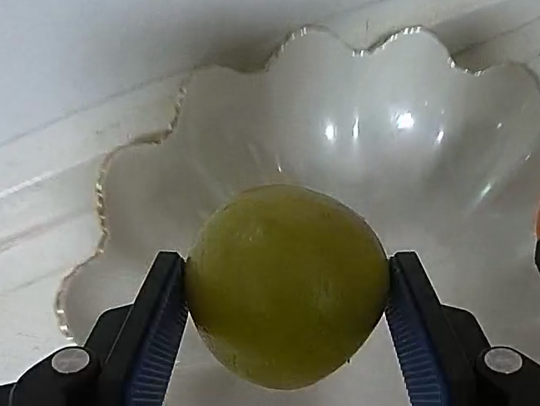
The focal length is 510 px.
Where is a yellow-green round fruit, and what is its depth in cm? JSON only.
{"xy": [286, 286], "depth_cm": 9.6}
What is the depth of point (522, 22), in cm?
38.4
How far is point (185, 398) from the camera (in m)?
0.205
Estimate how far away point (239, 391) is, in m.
0.217
